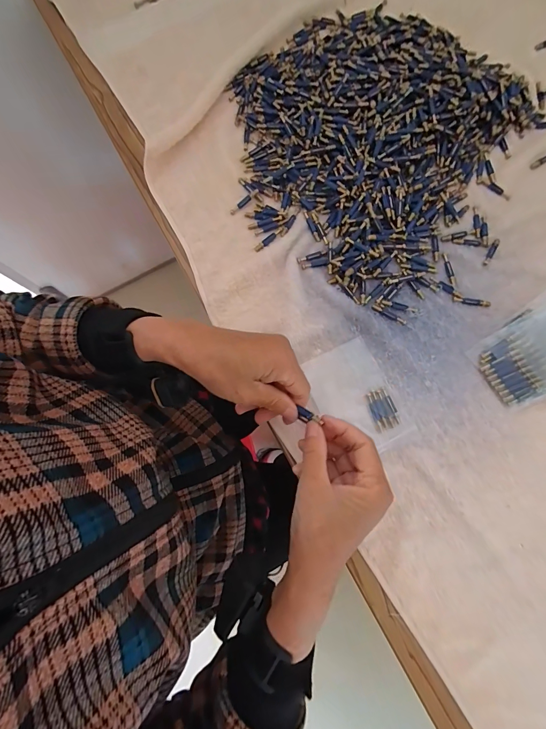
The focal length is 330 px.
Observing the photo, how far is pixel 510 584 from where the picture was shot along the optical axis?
0.307 metres

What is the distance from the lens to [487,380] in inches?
13.63

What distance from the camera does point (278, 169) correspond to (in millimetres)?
390

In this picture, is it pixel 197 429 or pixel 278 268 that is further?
pixel 197 429

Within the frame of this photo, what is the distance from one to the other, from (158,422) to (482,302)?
0.396 metres

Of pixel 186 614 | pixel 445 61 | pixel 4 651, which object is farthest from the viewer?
pixel 445 61

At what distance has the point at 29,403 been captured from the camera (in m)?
0.254

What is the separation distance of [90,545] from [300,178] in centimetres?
40.4

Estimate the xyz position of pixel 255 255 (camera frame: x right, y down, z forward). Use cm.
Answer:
(-2.0, -12.2, 37.4)

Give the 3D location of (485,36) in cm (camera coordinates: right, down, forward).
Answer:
(28.5, -43.9, 44.5)

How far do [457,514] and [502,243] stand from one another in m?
0.300

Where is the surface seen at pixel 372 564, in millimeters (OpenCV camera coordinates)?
(94, 188, 313)

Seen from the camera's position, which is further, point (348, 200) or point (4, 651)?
point (348, 200)

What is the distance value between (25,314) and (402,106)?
464 mm

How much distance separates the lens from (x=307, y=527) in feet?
0.804

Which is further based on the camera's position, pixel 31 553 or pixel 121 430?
pixel 121 430

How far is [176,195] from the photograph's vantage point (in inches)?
15.54

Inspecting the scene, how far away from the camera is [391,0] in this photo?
1.497 ft

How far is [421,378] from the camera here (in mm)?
347

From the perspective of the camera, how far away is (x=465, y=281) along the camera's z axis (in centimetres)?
36.9

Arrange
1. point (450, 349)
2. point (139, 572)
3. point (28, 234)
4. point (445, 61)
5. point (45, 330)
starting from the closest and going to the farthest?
1. point (139, 572)
2. point (45, 330)
3. point (450, 349)
4. point (445, 61)
5. point (28, 234)

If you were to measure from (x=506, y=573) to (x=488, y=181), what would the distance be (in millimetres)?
422

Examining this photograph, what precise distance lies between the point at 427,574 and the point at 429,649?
0.195ft
